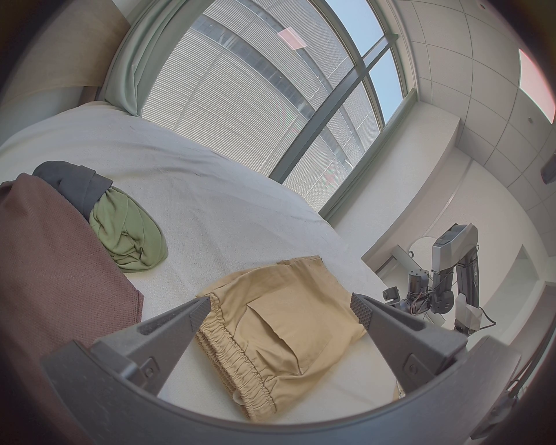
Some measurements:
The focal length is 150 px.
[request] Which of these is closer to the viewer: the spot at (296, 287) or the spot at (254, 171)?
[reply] the spot at (296, 287)
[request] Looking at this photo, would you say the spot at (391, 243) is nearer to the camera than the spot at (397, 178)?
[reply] no
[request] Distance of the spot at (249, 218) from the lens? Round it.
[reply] 0.5 meters
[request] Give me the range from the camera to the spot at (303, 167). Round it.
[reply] 1.6 meters
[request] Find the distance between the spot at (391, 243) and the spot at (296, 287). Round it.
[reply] 2.6 meters
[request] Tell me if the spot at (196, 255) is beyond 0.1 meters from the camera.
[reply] yes
